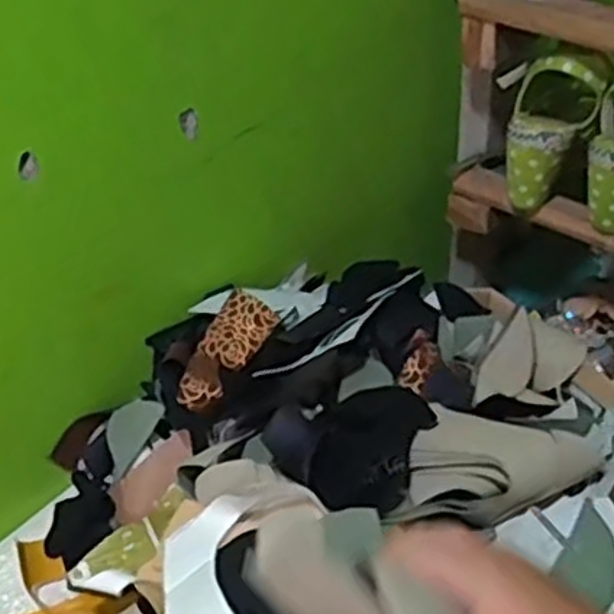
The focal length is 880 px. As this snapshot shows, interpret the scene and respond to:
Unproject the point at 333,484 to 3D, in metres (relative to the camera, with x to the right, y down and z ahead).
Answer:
(0.018, 0.120, 0.593)

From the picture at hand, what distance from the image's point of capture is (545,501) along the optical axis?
1.978 feet

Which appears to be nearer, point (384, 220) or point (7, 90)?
point (7, 90)

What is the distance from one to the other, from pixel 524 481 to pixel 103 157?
15.34 inches

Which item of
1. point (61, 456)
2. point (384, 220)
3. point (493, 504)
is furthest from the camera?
point (384, 220)

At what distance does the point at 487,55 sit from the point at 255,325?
345 millimetres

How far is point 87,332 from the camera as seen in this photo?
0.748 meters

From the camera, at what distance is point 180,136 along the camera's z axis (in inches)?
28.68

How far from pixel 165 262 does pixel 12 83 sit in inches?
8.71

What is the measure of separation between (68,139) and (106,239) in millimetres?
95

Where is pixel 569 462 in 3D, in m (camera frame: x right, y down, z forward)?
(0.175, 0.104, 0.586)

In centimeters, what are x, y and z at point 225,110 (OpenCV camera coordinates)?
(-7.0, -16.7, 76.4)

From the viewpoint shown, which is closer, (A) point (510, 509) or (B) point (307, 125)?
(A) point (510, 509)

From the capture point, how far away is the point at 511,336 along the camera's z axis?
28.12 inches

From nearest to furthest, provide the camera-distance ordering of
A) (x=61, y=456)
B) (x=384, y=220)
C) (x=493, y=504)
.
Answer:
(x=493, y=504) → (x=61, y=456) → (x=384, y=220)

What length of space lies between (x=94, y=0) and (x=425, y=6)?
0.406m

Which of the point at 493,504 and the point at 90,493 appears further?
the point at 90,493

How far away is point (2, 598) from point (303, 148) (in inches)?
19.04

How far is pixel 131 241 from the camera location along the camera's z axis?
2.398 ft

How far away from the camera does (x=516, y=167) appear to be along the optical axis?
2.826 ft

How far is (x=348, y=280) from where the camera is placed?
809 millimetres

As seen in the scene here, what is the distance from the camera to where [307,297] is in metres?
0.825

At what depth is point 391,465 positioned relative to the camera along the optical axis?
60.8cm
